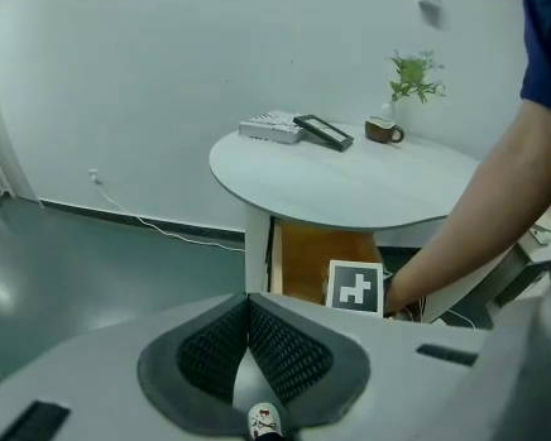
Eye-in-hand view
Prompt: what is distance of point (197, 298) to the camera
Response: 90.1 centimetres

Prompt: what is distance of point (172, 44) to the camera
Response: 49.6 centimetres

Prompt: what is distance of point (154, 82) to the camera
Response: 58.9 centimetres

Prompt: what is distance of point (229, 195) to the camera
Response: 96.5 centimetres

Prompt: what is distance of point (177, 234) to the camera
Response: 116.4 centimetres

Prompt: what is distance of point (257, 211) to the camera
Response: 45.9 centimetres

